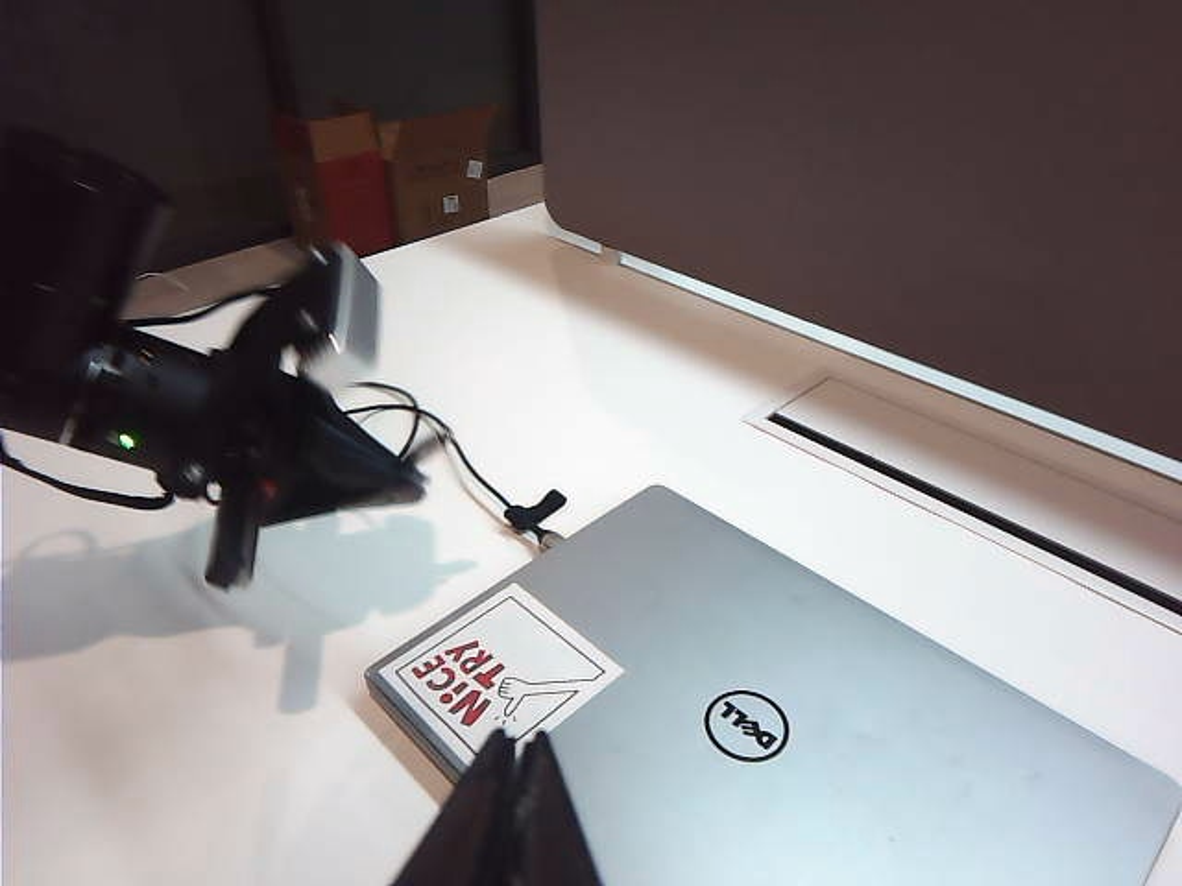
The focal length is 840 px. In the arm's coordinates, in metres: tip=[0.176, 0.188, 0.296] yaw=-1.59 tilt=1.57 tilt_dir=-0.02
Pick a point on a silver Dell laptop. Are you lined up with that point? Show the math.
Silver Dell laptop: at (748, 724)
Going straight down, the gripper lands: below the image
Error right in the image: about 0.085 m
Error up in the image: about 0.216 m
Image right, in the arm's axes = (cos(yaw), sin(yaw)) = (cos(-1.59), sin(-1.59)) = (-0.019, -1.000)
Image up, in the arm's axes = (-sin(yaw), cos(yaw)) = (1.000, -0.019)
Move = error right * image right + error up * image up = 0.085 * (-0.019, -1.000) + 0.216 * (1.000, -0.019) = (0.214, -0.089) m
Goal = tip + move = (0.176, 0.188) + (0.214, -0.089) = (0.390, 0.099) m
Distance to move = sqrt(0.214^2 + (-0.089)^2) = 0.232 m
Lined up (within 0.02 m)? 0.232 >= 0.02, so no
